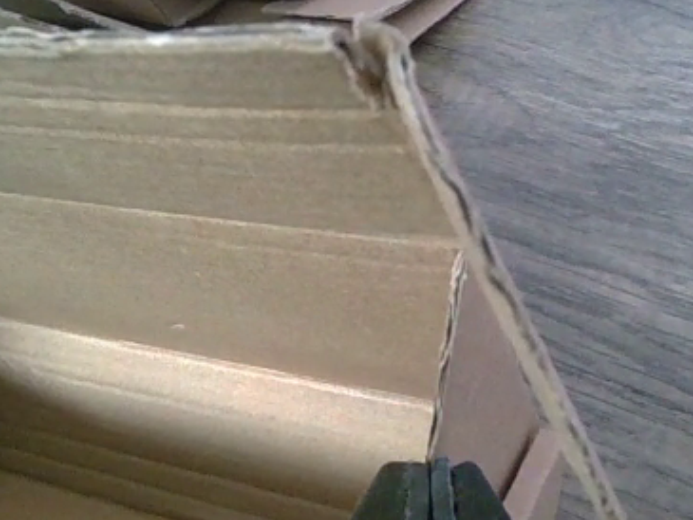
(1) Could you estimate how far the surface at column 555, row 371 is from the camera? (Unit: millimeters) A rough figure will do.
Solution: 200mm
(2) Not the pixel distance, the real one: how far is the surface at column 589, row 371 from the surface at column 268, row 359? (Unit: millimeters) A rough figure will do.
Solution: 86mm
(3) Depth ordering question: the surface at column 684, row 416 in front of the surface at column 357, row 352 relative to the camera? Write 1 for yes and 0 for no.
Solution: 0
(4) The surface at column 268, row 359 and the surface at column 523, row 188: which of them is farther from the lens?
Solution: the surface at column 523, row 188
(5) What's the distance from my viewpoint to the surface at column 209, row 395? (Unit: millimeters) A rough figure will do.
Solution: 200mm
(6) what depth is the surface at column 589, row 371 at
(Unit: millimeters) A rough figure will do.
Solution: 197mm
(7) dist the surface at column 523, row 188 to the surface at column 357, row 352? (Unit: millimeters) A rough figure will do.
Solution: 101mm
